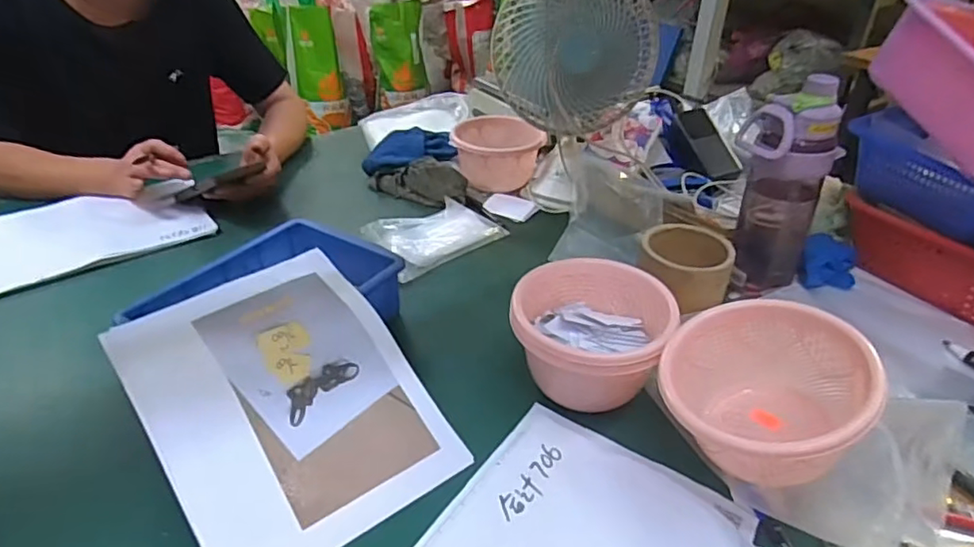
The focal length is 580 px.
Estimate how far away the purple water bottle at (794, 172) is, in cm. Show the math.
Endpoints: (835, 76), (732, 297)
Actual span: about 27.3 cm
Span in pixels = sqrt((835 - 732)^2 + (297 - 76)^2) = 244 px
Distance = focal length * actual span / span in pixels = 580 * 27.3 / 244 = 64.9 cm
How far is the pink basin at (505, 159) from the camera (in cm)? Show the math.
Endpoints: (450, 139), (547, 139)
Actual span: about 15.6 cm
Span in pixels = 547 - 450 = 97 px
Distance = focal length * actual span / span in pixels = 580 * 15.6 / 97 = 93.3 cm
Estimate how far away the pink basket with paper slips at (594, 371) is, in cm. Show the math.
Endpoints: (509, 323), (680, 323)
Actual span: about 16.5 cm
Span in pixels = 680 - 509 = 171 px
Distance = focal length * actual span / span in pixels = 580 * 16.5 / 171 = 56.0 cm
